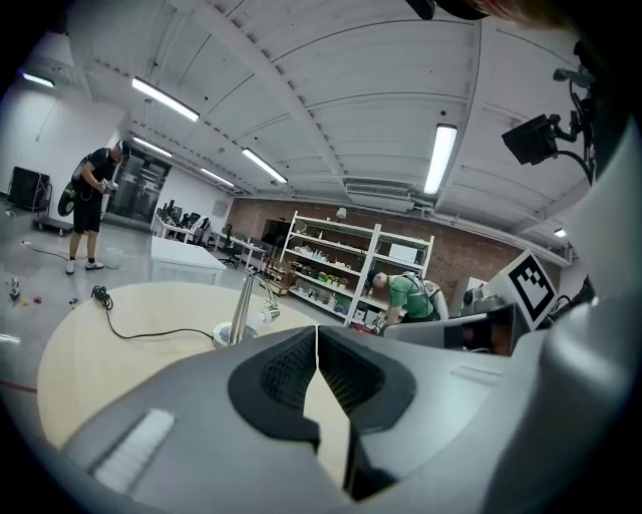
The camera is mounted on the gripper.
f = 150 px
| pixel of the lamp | (240, 306) |
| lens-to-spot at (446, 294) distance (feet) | 8.0 |
